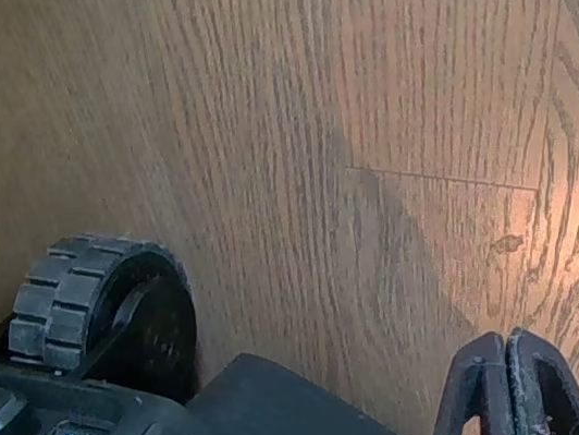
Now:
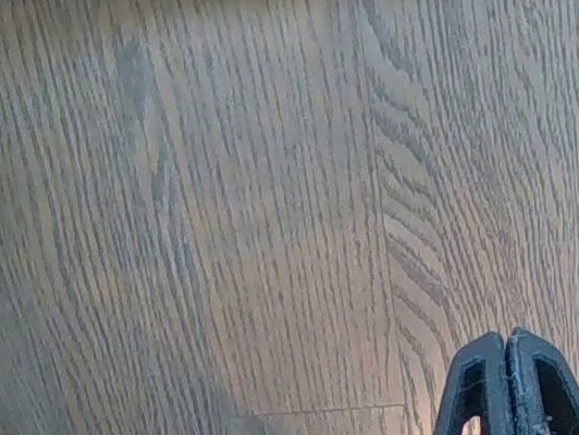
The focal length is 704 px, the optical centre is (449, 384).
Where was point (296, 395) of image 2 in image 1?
[419, 155]
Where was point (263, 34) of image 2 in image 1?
out of view
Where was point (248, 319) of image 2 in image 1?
[380, 55]
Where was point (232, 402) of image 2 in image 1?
[348, 150]
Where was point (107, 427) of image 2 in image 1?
[214, 152]
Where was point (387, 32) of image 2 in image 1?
out of view
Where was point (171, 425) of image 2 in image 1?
[280, 163]
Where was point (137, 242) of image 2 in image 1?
out of view
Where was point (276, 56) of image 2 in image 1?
out of view
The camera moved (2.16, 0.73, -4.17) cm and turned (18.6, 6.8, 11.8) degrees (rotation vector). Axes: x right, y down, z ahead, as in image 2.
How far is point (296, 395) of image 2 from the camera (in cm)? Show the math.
Match in image 1: (419, 155)
Lens distortion: small
Without the rotation = (419, 155) rotated by (-18.6, -6.8, -11.8) degrees = (316, 407)
Parallax in x = 316 - 296 = 20 px
Pixels from centre = 316 - 449 = -133 px
Depth = (focal length * move right - pixels from centre * move ahead) / parallax = (704 * 2.16 - (-133) * (-4.17)) / 20 = (1520.64 - 554.61) / 20 = 966.03 / 20 = 48.3 cm
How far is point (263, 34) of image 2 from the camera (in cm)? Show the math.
Match in image 1: out of view, so can't triangulate
Estimated depth: about 39.8 cm
